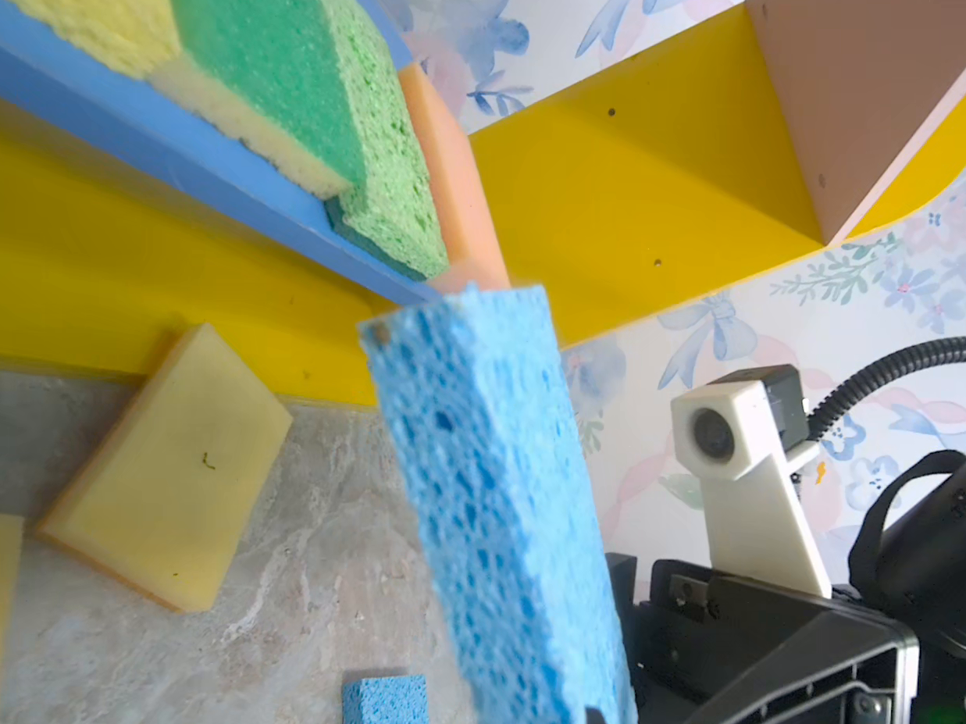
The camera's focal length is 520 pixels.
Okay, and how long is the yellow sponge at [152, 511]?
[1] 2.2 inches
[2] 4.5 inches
2
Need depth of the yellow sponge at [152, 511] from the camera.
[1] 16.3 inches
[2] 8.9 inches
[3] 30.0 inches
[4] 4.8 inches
2
